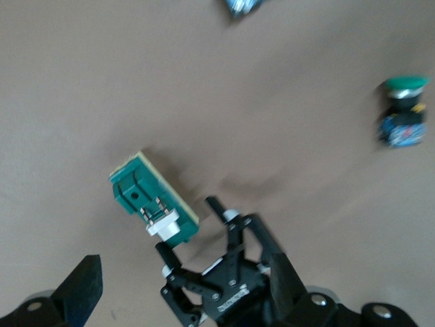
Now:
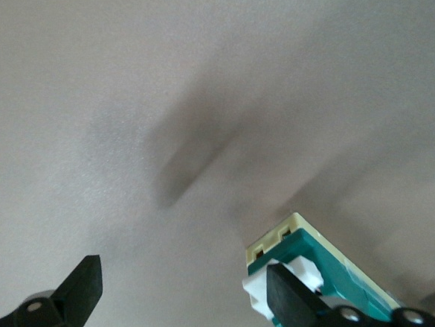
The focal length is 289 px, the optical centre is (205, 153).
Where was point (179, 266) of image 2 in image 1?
[74, 176]
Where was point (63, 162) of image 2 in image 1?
[12, 104]
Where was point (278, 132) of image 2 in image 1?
[131, 106]
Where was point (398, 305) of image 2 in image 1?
[190, 208]
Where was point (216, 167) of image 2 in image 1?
[99, 119]
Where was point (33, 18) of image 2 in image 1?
[10, 25]
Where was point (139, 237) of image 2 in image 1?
[52, 156]
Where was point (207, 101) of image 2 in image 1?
[97, 84]
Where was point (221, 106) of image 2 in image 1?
[104, 88]
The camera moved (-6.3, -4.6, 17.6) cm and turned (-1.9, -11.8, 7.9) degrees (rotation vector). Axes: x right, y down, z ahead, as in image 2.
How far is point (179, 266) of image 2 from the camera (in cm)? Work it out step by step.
Match in image 1: (74, 176)
Lens distortion: small
Without the rotation = (74, 176) rotated by (1.9, 11.8, -7.9) degrees = (144, 178)
Parallax in y = 178 − 266 = -88 px
Pixels from centre = 178 − 153 = 25 px
Depth = (focal length × move down − pixels from centre × move ahead) / parallax = (289 × (-4.6) − 25 × 17.6) / (-88) = (-1329.4 − 440) / (-88) = -1769.4 / (-88) = 20.1 cm
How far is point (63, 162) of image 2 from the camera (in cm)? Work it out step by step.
Match in image 1: (12, 104)
Lens distortion: small
Without the rotation = (12, 104) rotated by (1.9, 11.8, -7.9) degrees = (83, 120)
Parallax in y = 120 − 162 = -42 px
Pixels from centre = 120 − 153 = -33 px
Depth = (focal length × move down − pixels from centre × move ahead) / parallax = (289 × (-4.6) − (-33) × 17.6) / (-42) = (-1329.4 − (-580.8)) / (-42) = -748.6 / (-42) = 17.8 cm
